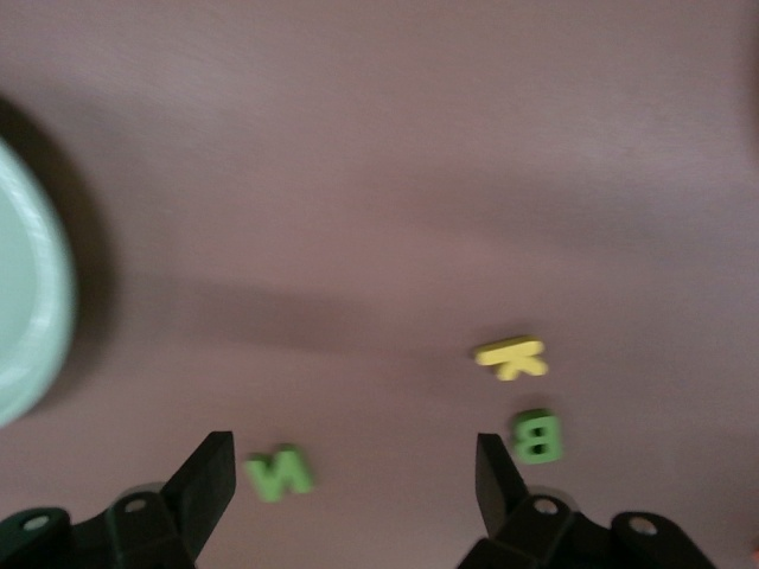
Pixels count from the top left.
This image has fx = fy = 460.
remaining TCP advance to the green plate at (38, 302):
0.084m
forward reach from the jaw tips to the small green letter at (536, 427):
0.098m
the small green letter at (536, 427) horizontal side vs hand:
right
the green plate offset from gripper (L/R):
left: 0.175m
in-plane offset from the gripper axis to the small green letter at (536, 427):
right: 0.099m, then down: 0.026m
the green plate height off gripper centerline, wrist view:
up: 0.048m
